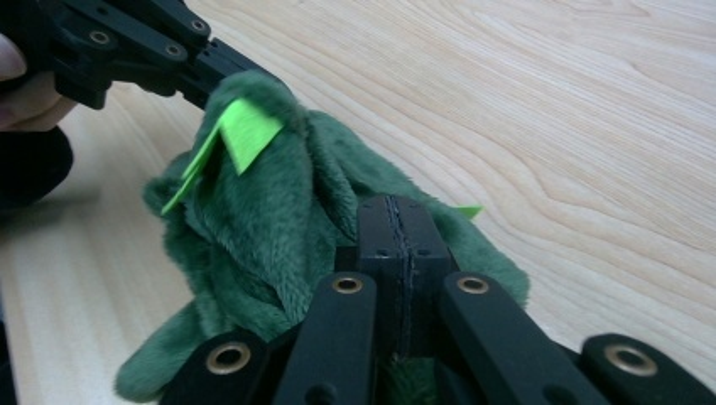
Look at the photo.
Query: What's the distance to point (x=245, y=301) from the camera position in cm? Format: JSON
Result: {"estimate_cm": 11.9}
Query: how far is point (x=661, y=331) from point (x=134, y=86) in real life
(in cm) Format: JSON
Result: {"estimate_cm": 38.7}
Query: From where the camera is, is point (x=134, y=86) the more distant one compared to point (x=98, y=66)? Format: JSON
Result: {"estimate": true}
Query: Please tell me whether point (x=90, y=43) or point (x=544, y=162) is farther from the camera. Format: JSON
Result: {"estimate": "point (x=544, y=162)"}
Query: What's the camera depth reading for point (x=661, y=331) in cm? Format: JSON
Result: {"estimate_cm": 13.5}
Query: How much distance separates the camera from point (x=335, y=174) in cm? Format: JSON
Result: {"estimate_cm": 13.5}
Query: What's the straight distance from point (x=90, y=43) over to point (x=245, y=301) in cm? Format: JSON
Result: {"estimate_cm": 9.7}
